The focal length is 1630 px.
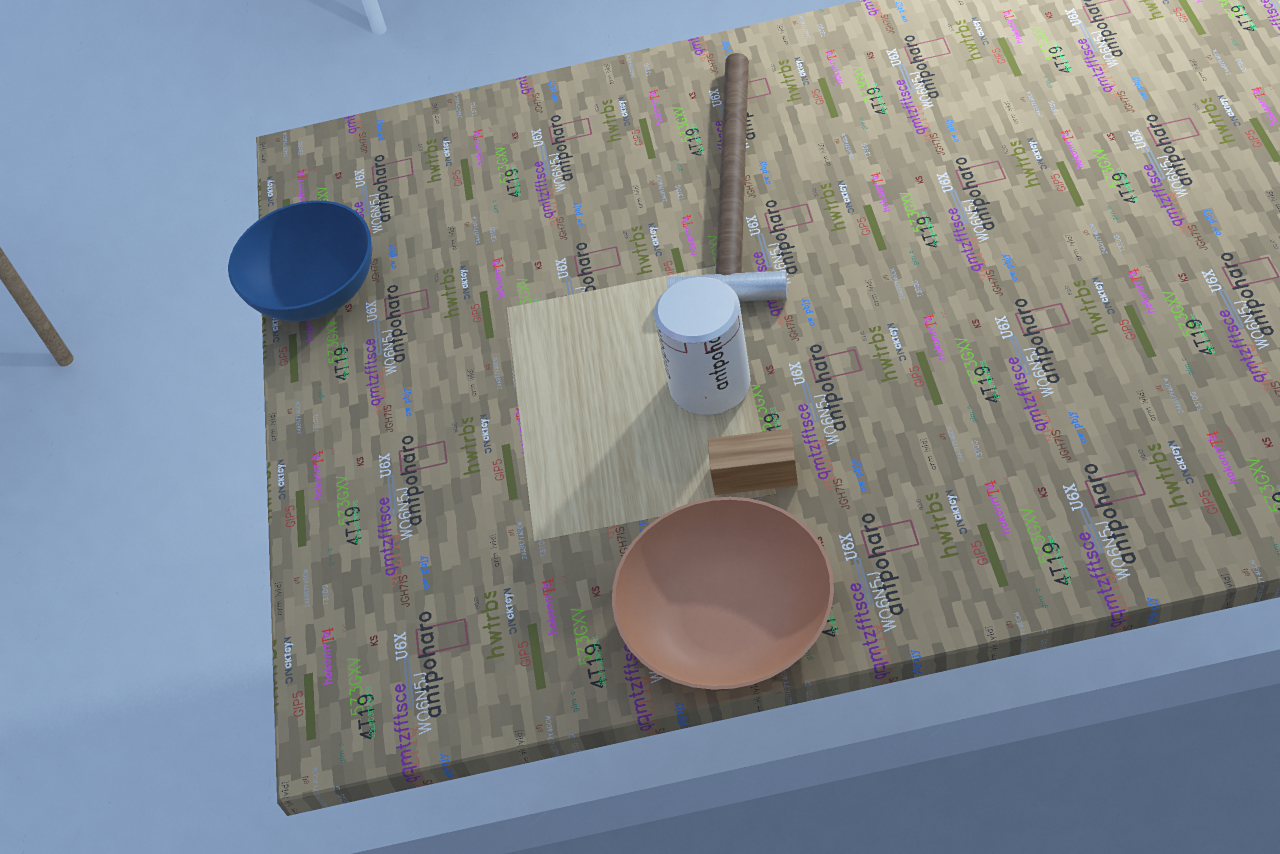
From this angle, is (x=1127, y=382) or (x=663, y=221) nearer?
(x=1127, y=382)

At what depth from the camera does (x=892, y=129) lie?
1.645m

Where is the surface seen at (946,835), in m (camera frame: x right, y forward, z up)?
(0.188, 1.002, -0.251)

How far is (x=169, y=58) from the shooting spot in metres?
3.246

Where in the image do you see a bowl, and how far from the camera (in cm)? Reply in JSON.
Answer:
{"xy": [302, 260], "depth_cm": 164.6}

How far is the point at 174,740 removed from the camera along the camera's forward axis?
7.592 feet

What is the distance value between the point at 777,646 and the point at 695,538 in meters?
0.120

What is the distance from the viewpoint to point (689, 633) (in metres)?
1.328

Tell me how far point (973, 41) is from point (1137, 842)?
36.60 inches

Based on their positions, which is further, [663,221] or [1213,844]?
[663,221]

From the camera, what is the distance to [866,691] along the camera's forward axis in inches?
86.79

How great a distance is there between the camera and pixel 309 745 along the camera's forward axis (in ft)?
4.335

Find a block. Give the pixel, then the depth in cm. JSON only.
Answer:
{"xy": [752, 461], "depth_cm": 137.8}

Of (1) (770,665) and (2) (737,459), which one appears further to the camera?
(2) (737,459)

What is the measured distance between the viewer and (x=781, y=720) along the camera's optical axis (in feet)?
7.208

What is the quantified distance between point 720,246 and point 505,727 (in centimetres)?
51.3

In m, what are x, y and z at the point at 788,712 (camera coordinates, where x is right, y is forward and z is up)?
(0.200, 2.203, -0.385)

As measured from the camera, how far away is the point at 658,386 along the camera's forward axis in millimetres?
1490

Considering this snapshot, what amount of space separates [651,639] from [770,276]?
0.386 m
